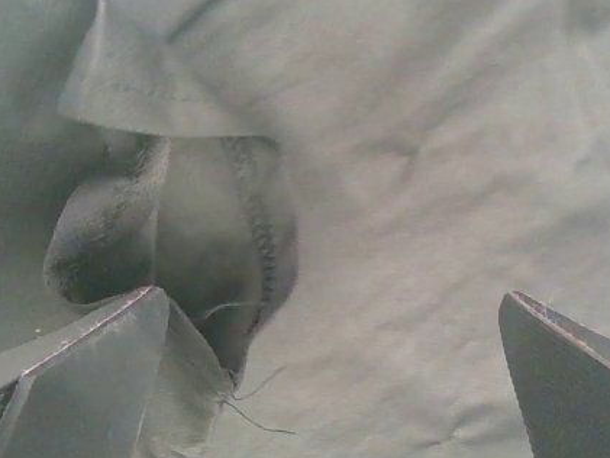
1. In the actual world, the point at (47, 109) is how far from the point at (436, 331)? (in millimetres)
About 158 millimetres.
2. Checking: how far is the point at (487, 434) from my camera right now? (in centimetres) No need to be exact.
Close to 25 centimetres.
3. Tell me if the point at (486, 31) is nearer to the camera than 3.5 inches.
no
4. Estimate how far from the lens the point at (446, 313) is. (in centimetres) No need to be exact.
Estimated at 22 centimetres.
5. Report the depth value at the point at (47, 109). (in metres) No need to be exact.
The point at (47, 109) sits about 0.16 metres away.
